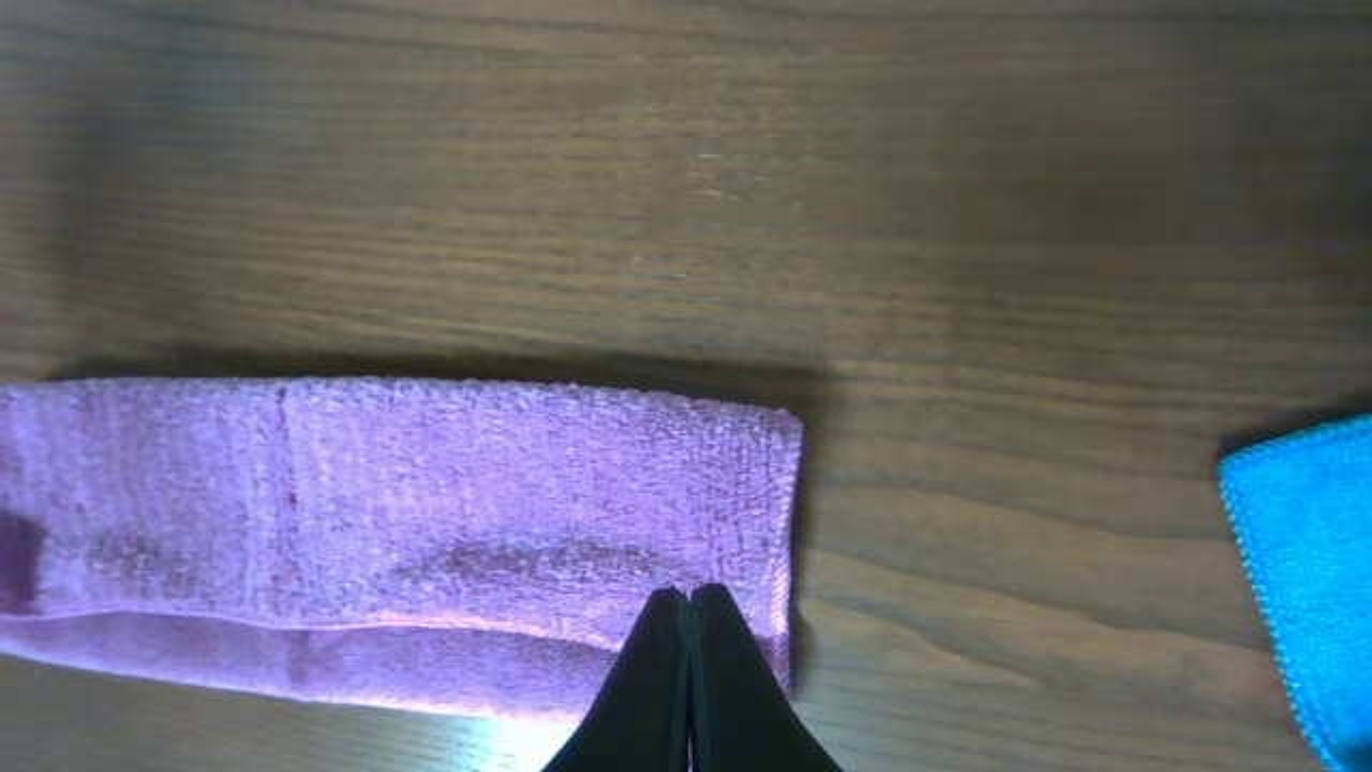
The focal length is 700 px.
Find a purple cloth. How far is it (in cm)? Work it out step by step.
Location: (393, 543)
Edge pixels: (385, 703), (402, 380)
Size in the image = √((402 - 385)² + (703 - 380)²) = 323 px
Physical size ≈ 10.3 cm
Depth = focal length · physical size / size in the image = 700 · 10.3 / 323 = 22.3 cm
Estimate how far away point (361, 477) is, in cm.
22.2
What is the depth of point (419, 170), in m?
0.248
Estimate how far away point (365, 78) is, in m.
0.256
